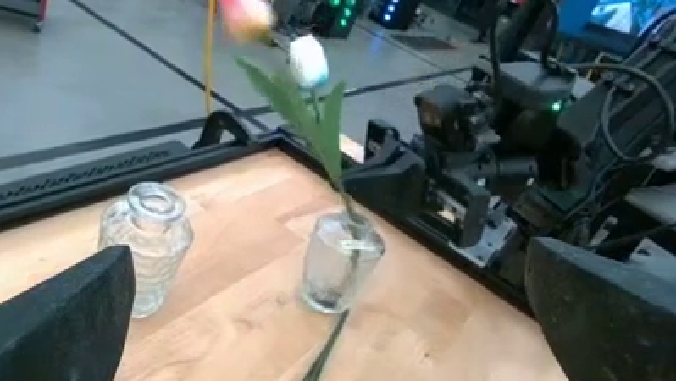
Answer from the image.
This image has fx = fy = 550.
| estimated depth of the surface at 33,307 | 7 centimeters |
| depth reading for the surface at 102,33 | 310 centimeters |
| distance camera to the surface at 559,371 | 62 centimeters |
